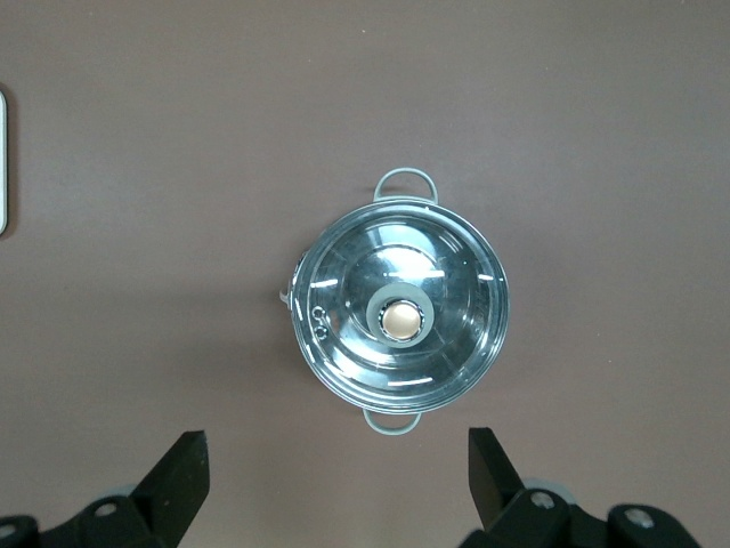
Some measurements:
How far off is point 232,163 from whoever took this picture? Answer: 53.8 cm
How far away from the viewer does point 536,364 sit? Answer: 55.0 cm
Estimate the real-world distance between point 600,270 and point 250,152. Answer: 44.8 cm
